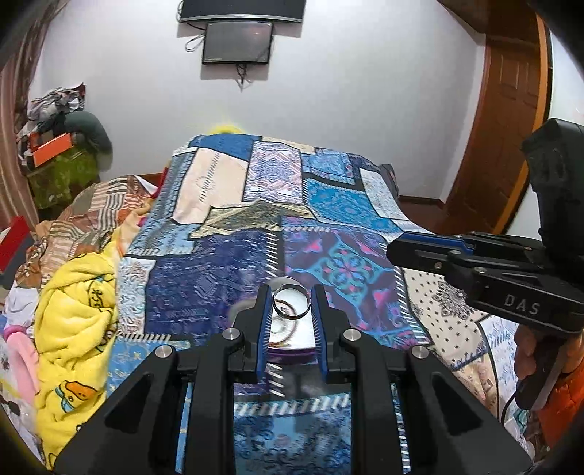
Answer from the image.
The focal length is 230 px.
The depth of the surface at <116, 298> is 27.0 centimetres.
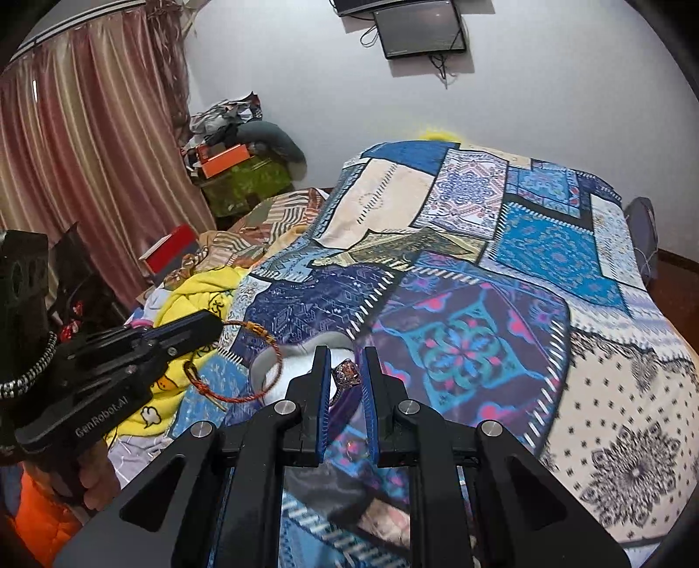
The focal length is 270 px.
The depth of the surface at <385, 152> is 63.9 centimetres.
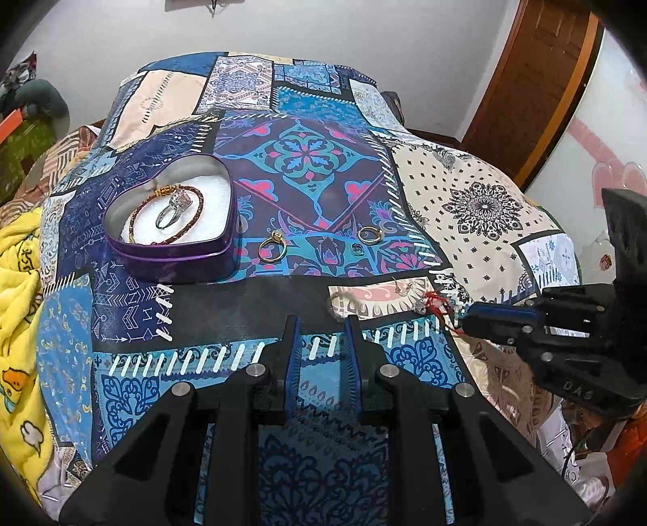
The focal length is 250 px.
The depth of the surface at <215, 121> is 24.7 centimetres.
